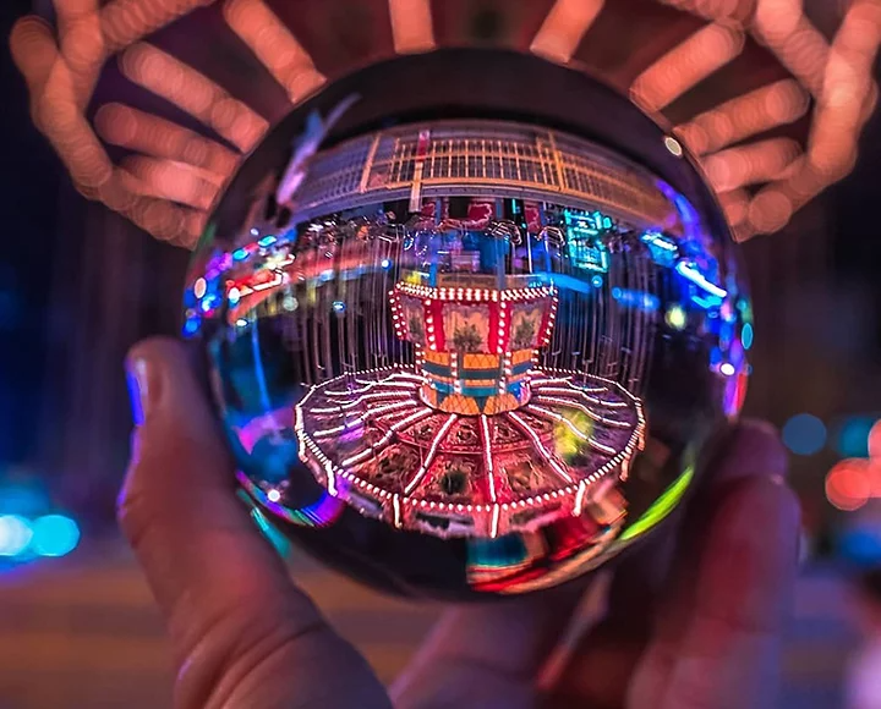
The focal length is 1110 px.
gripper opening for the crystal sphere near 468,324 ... 79 mm.
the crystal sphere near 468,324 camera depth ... 153 mm.
